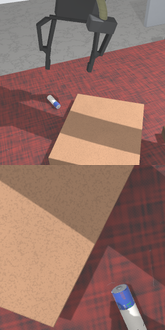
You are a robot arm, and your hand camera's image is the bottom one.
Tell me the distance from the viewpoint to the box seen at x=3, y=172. 8.2 inches.
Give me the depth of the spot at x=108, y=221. 10.1 inches.
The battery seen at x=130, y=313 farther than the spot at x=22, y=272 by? 1.5 inches.
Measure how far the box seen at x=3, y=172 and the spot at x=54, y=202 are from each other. 1.5 inches.
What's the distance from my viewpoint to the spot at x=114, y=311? 10.7 inches.
